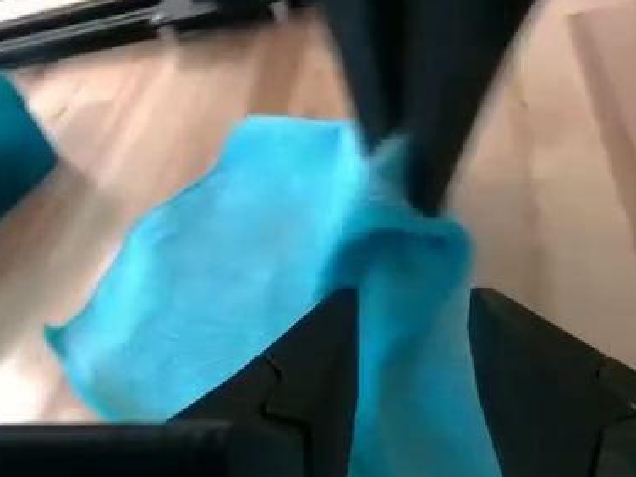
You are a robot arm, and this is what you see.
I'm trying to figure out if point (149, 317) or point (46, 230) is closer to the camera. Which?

point (149, 317)

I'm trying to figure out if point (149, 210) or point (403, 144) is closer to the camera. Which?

point (403, 144)

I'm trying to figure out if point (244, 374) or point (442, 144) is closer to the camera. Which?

point (244, 374)

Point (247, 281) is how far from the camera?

285 mm

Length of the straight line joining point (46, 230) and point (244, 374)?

348 mm

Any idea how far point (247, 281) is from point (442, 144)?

186 mm

